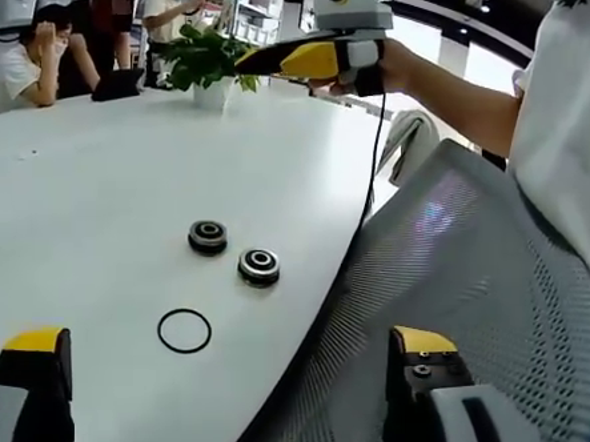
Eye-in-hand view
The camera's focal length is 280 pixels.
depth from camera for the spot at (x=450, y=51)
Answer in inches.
The depth is 167.1 inches.
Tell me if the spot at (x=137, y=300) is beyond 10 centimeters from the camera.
yes
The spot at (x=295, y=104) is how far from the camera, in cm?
Close to 137.0 centimeters.
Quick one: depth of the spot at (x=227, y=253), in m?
It's about 0.299 meters away.
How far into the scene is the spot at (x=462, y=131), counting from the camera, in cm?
Maybe 30.9 centimeters.
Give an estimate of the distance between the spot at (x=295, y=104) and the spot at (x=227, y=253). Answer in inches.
The distance is about 49.1 inches.
